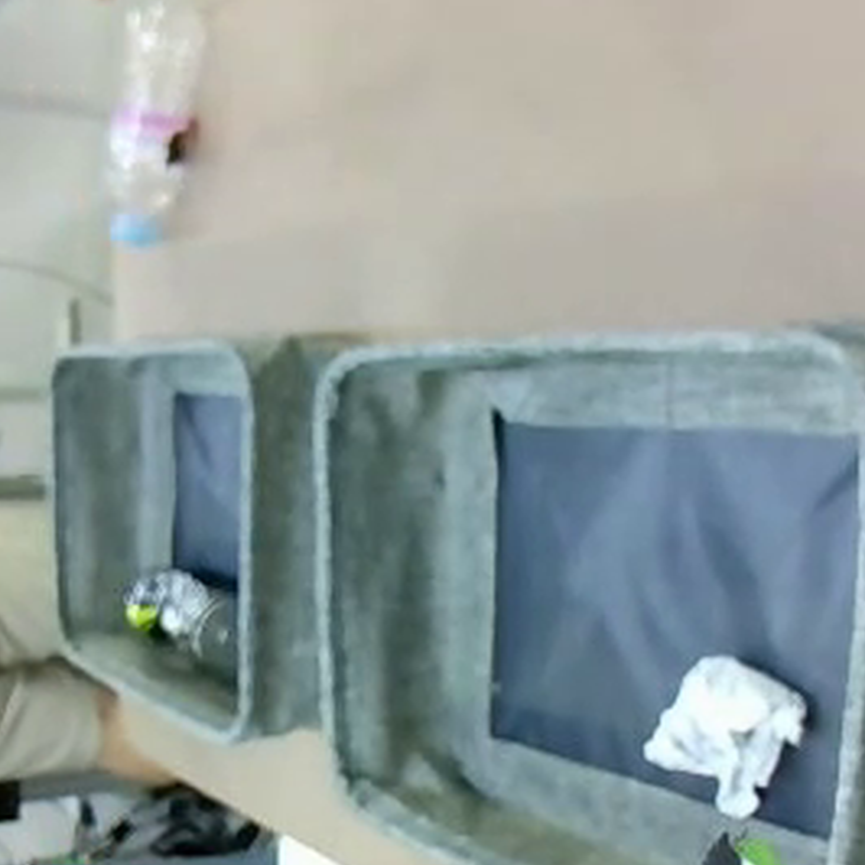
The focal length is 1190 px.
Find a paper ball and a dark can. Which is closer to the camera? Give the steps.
Paper ball: pixel (726, 723), depth ≈ 43.3 cm
Dark can: pixel (177, 612), depth ≈ 78.2 cm
Depths: 43.3 < 78.2
Closer: paper ball
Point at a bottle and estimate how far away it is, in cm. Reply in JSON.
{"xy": [151, 118], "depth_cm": 78.5}
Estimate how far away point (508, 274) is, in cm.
56.0
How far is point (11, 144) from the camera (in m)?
3.510
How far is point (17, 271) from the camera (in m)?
3.475
